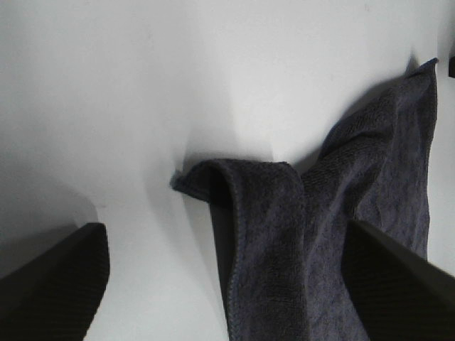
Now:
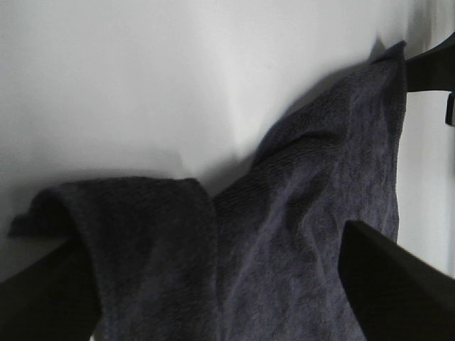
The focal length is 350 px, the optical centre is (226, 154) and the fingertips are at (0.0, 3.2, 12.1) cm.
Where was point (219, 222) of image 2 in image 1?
[305, 196]
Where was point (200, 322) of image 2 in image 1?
[294, 271]
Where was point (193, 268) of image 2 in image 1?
[288, 229]
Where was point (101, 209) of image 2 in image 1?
[242, 176]
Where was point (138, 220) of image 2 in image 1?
[263, 186]
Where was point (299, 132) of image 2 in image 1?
[357, 131]
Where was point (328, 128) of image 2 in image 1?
[379, 129]
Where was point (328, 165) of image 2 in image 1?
[380, 159]
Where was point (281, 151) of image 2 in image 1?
[343, 145]
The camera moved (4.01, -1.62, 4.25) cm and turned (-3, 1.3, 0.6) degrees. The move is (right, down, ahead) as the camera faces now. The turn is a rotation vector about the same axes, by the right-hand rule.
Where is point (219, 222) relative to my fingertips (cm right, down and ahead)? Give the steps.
Same point in image 1: (305, 196)
Lens distortion: small
Without the rotation = (305, 196) rotated by (3, -1.3, -0.6) degrees = (297, 177)
Disparity in x = 297 - 219 = 78 px
Pixels from centre = 297 - 226 = 71 px
Depth = (focal length × move right - pixels from centre × move ahead) / disparity = (350 × 4.01 - 71 × 4.25) / 78 = (1403.5 - 301.75) / 78 = 1101.75 / 78 = 14.1 cm
Right of the camera = (x - centre x) × depth / focal length = (219 - 226) × 14.1 / 350 = -0.3 cm
Down from the camera = (y - centre y) × depth / focal length = (222 - 154) × 14.1 / 350 = 2.7 cm
From the fingertips = (right, down, depth) - fingertips = (-0.3, 2.7, 14.1) - (0.0, 3.2, 12.1) = (-0.3, -0.5, 2.0) cm
Between the fingers? no
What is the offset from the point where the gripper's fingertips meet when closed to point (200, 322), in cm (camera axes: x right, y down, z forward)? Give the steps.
Same point in image 1: (294, 271)
Lens distortion: small
Without the rotation = (294, 271) rotated by (3, -1.3, -0.6) degrees = (286, 250)
Disparity in x = 286 - 200 = 86 px
Pixels from centre = 286 - 226 = 60 px
Depth = (focal length × move right - pixels from centre × move ahead) / disparity = (350 × 4.01 - 60 × 4.25) / 86 = (1403.5 - 255) / 86 = 1148.5 / 86 = 13.4 cm
Right of the camera = (x - centre x) × depth / focal length = (200 - 226) × 13.4 / 350 = -1.0 cm
Down from the camera = (y - centre y) × depth / focal length = (322 - 154) × 13.4 / 350 = 6.4 cm
From the fingertips = (right, down, depth) - fingertips = (-1.0, 6.4, 13.4) - (0.0, 3.2, 12.1) = (-1.0, 3.2, 1.3) cm
Between the fingers? no
